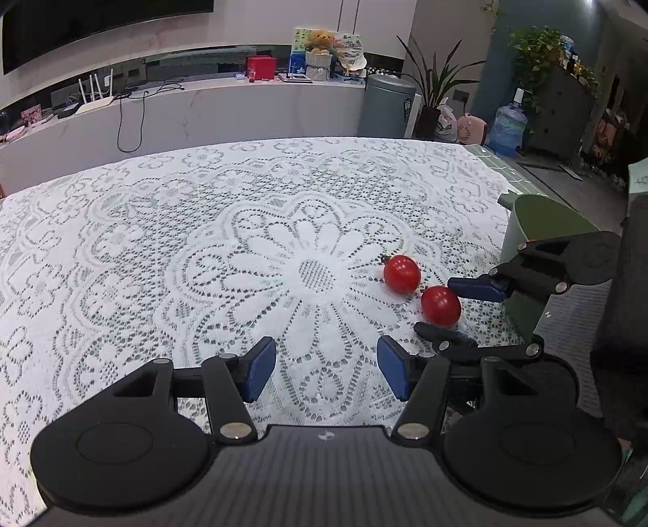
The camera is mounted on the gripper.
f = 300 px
How far away from the viewer does pixel (143, 275) sit? In m, please. Return JSON. Answer: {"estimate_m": 0.23}
From this vantage point, how far off is pixel (442, 60)? In m, please. Return JSON. Answer: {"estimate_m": 1.57}
Is pixel (441, 32) farther from the camera than pixel (223, 82), or is it the other way around? Return JSON. Answer: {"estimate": "pixel (441, 32)"}
Which is closer to the camera if you compare pixel (538, 201) and pixel (213, 64)? Return JSON. Answer: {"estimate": "pixel (538, 201)"}
Where along the depth axis is pixel (321, 108), counting from the camera? In m, please. Return JSON. Answer: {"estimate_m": 1.41}
